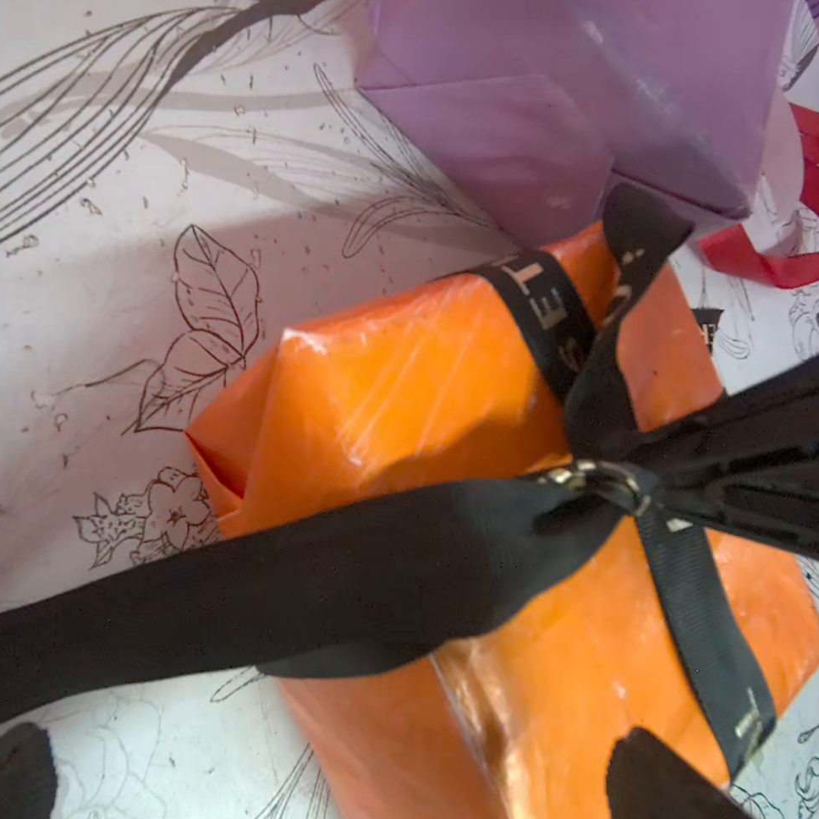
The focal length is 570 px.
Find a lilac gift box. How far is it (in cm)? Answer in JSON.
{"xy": [573, 68], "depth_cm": 18.0}
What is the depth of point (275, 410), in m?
0.113
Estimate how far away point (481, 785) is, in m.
0.107
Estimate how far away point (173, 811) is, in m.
0.155
